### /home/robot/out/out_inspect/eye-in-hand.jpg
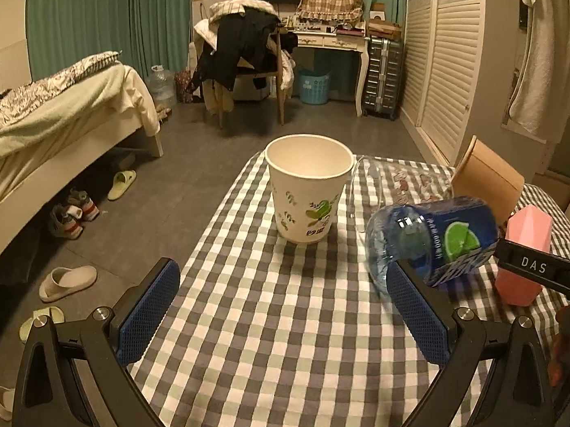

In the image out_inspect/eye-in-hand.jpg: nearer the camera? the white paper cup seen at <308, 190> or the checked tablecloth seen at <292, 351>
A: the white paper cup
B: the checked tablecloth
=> B
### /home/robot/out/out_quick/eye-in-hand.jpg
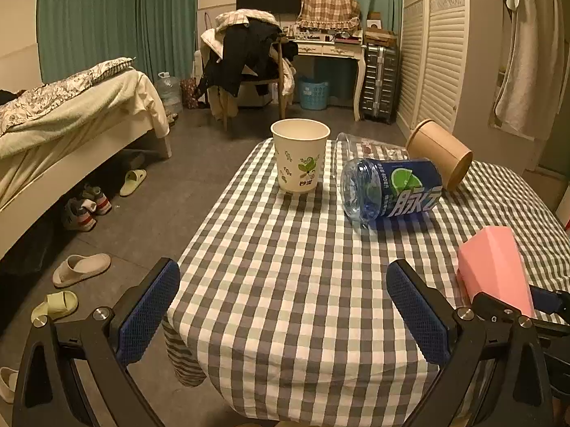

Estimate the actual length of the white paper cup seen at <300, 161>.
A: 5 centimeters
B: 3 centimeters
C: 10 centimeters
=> C
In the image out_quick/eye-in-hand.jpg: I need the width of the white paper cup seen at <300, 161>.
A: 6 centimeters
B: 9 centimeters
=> A
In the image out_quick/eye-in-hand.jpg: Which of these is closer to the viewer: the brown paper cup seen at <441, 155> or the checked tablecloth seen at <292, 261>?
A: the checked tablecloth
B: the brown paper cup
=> A
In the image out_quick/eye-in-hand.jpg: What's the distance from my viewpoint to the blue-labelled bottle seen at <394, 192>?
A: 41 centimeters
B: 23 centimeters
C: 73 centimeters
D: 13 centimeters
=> B
